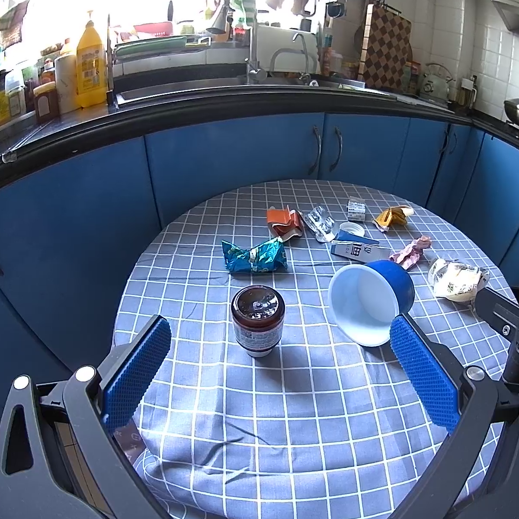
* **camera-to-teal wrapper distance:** 13 inches.
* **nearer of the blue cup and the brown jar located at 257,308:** The brown jar.
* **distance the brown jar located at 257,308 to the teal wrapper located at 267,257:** 5 inches.
